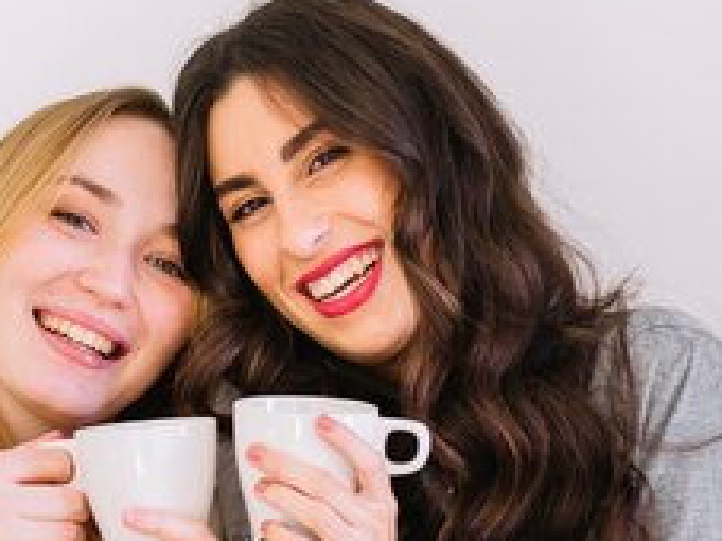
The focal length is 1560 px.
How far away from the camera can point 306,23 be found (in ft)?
4.59

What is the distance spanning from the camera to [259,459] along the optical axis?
1121 mm

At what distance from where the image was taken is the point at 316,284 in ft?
4.43

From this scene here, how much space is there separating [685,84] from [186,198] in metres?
0.68

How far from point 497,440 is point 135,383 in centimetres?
33

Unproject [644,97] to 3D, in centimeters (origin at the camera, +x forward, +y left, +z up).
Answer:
(181, -32, 20)

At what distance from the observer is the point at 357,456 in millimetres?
1126

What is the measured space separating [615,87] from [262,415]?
2.75ft

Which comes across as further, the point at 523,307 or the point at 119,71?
the point at 119,71

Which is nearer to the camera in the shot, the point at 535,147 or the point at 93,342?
the point at 93,342

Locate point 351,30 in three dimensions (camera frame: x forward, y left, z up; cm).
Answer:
(140, 1, 21)

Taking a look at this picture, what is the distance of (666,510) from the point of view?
124cm

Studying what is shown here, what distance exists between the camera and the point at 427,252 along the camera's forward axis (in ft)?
4.45

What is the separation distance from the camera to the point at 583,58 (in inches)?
71.0

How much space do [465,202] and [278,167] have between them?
6.8 inches

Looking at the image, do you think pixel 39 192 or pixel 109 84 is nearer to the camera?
pixel 39 192

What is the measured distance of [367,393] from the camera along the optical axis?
4.79 feet

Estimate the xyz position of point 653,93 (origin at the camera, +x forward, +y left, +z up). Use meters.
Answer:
(1.81, -0.33, 0.20)

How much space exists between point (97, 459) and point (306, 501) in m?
0.15

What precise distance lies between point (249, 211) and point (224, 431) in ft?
0.70

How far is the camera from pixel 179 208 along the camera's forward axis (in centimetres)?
142
